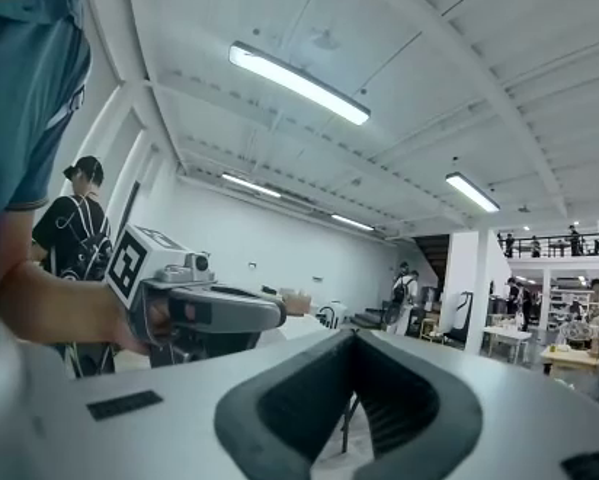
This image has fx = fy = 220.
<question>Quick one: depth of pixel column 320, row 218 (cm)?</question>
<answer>514.2</answer>
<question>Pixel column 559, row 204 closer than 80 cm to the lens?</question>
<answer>no</answer>
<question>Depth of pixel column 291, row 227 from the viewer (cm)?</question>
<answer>523.9</answer>
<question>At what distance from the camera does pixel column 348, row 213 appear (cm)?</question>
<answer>471.2</answer>
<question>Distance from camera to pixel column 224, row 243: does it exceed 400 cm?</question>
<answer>yes</answer>
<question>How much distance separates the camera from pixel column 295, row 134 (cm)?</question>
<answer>243.4</answer>
